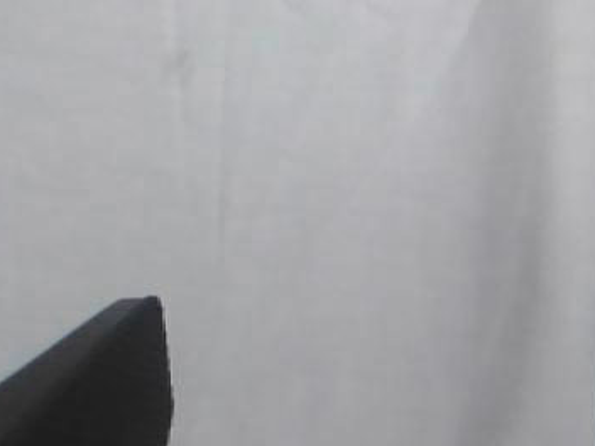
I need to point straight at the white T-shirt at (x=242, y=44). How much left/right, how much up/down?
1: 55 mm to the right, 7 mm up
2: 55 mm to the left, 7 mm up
2: 55 mm to the left, 7 mm up

